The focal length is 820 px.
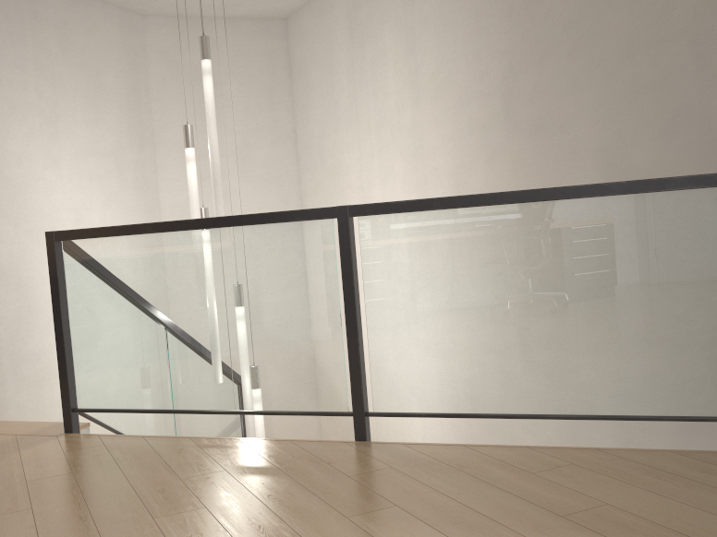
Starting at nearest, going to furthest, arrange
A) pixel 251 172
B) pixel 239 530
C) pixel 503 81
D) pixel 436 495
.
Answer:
pixel 239 530
pixel 436 495
pixel 503 81
pixel 251 172

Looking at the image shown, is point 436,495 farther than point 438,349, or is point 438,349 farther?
point 438,349

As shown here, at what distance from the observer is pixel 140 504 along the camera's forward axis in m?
2.87

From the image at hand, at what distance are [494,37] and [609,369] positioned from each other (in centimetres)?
203

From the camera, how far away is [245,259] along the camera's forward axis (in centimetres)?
362

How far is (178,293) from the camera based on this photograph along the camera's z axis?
3.75 m

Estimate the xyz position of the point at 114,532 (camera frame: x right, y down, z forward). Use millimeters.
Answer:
(-785, 850, 2610)

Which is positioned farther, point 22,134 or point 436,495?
point 22,134

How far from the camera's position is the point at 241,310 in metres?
3.65

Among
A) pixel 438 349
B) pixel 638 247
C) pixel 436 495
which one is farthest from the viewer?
pixel 438 349

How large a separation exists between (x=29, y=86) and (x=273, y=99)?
2255 mm

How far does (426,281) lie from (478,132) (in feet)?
5.00

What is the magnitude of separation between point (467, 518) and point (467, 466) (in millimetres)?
514

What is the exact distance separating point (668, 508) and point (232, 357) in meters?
1.93

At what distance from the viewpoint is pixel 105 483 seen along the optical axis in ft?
10.3

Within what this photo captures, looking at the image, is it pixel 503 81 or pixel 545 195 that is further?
pixel 503 81

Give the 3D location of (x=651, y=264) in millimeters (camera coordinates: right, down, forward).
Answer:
(1079, -16, 3066)

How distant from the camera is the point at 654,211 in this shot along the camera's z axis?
3046 millimetres

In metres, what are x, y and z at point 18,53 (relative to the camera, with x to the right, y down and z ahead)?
(-2.16, -1.37, 5.13)

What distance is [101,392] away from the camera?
395cm

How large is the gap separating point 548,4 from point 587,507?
2.46m

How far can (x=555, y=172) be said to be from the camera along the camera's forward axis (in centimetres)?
403

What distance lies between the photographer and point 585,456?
10.1 feet
